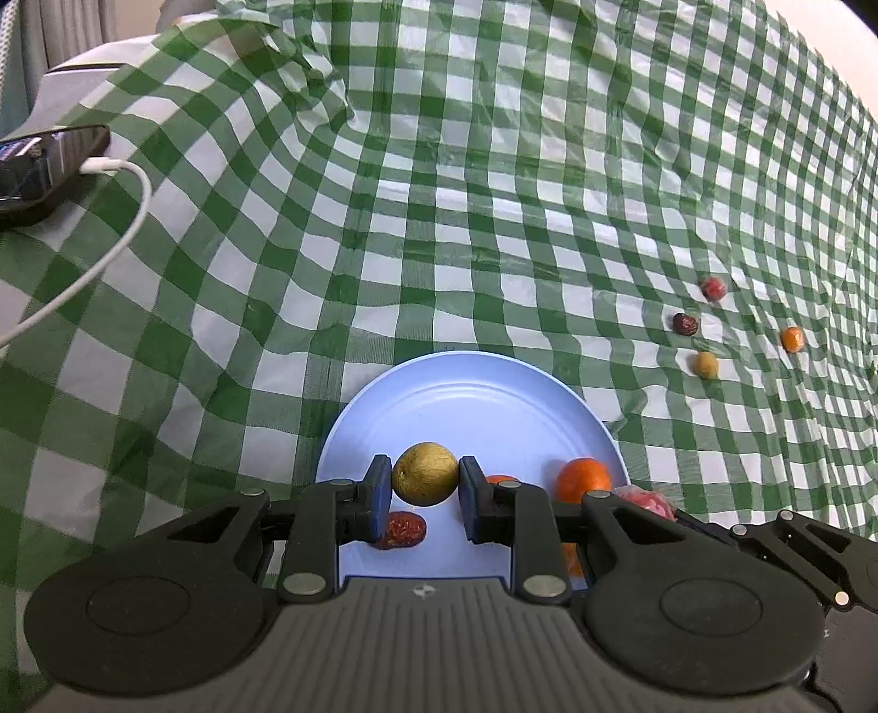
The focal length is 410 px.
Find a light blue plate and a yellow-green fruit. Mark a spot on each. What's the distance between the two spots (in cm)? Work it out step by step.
Light blue plate: at (495, 409), depth ≈ 27.3 cm
Yellow-green fruit: at (425, 471), depth ≈ 14.0 cm
Gap in the image plane ≈ 4.7 cm
Depth gap = 27.3 - 14.0 = 13.3 cm
Total distance = √(gap in the image plane² + depth gap²) = √(4.7² + 13.3²) = 14.1 cm
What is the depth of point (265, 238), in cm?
27.6
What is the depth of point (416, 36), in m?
0.356
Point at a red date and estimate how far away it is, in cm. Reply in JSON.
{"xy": [406, 528], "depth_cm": 20.8}
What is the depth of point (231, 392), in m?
0.225
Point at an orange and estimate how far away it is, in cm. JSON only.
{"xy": [580, 476], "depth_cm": 23.3}
